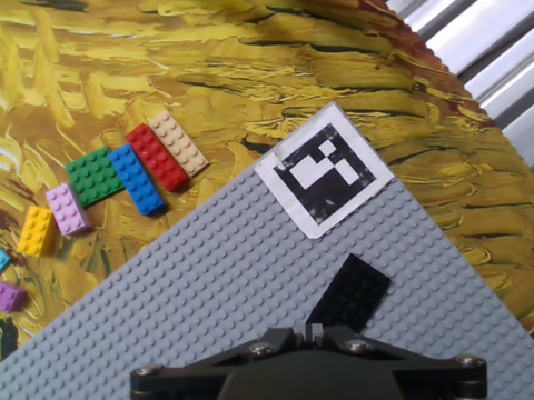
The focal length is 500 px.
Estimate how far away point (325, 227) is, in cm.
33.2
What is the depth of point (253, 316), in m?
0.329
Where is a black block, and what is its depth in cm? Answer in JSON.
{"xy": [347, 295], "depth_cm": 32.4}
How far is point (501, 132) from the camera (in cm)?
33.3
